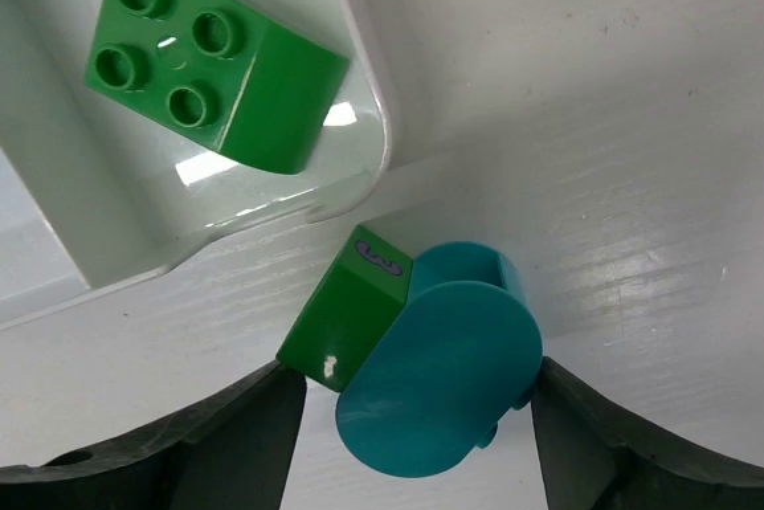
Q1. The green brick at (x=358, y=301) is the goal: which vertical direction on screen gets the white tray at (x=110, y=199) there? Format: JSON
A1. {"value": "down"}

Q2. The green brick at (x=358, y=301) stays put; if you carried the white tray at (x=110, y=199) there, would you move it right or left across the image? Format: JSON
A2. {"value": "right"}

